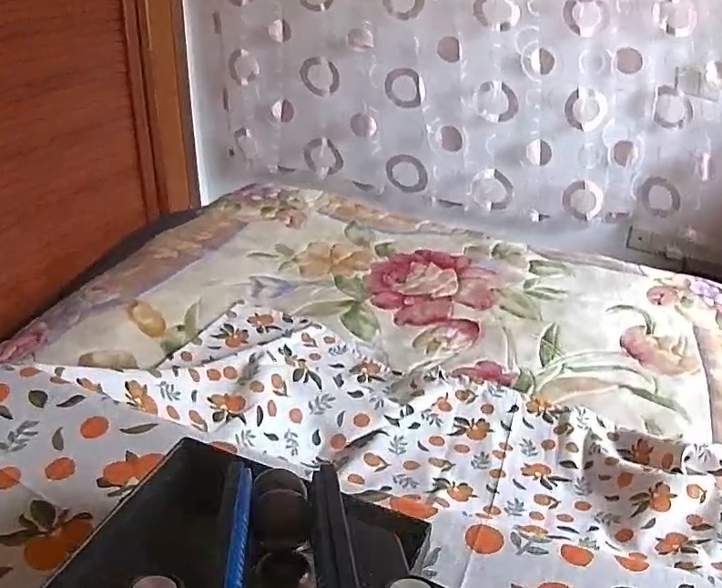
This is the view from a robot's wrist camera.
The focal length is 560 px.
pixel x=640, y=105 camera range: 1.7 meters.
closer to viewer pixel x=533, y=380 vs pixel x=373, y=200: Pixel x=533, y=380.
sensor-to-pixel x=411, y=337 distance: 0.9 meters.
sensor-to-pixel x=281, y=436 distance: 0.7 meters.
